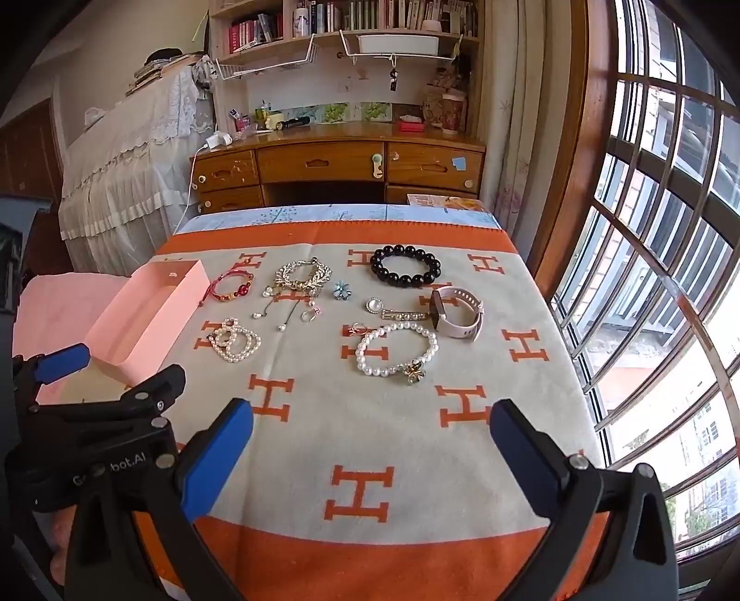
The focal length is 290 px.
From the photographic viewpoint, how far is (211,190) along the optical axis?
99.6 cm

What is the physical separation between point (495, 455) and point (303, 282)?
0.949ft

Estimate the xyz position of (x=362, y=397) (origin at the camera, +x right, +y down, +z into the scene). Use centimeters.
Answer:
(-0.7, 6.8, 24.0)

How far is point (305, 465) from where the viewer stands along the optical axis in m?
0.20

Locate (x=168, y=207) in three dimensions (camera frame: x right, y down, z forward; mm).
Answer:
(-919, -501, 964)

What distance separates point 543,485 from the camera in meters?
0.06

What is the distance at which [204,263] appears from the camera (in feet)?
1.29

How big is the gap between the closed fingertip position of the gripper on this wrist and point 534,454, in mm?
77

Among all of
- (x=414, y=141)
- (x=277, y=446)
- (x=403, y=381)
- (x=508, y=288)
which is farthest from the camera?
(x=414, y=141)

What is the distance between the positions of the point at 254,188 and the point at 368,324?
99.6 cm

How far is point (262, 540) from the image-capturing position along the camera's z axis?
0.489 feet

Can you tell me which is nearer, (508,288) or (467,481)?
(467,481)

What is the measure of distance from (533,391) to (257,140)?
121.5cm

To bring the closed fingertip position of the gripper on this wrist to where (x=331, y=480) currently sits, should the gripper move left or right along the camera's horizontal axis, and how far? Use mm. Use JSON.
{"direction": "left", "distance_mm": 31}

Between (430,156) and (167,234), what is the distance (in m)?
1.20

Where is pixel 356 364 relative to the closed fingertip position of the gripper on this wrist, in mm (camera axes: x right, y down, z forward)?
(-15, 7, 136)

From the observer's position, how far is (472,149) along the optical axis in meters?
0.79

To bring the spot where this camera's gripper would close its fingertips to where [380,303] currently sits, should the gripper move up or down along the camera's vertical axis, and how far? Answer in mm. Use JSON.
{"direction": "up", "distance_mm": 53}

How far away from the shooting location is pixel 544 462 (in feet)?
0.22

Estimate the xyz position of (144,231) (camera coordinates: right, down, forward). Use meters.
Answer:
(-1.161, -0.447, 1.052)

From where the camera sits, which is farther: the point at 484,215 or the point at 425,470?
the point at 484,215

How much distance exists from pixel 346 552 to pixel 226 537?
0.09m

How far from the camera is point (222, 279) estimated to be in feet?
1.19

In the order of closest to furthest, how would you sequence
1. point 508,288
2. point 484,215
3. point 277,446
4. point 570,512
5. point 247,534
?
point 570,512, point 247,534, point 277,446, point 508,288, point 484,215

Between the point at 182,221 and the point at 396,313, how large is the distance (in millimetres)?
1264

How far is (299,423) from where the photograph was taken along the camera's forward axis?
0.22 meters

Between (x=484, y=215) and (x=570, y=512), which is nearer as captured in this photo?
(x=570, y=512)
